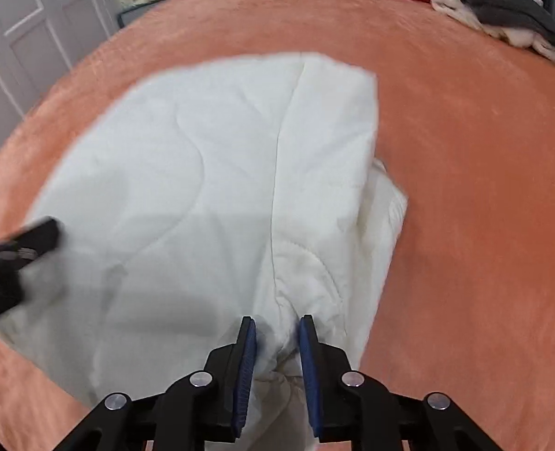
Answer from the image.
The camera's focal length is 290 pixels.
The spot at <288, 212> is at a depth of 5.3 inches.
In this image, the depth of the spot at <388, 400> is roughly 2.4 inches.
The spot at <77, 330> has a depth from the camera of 4.8 inches.
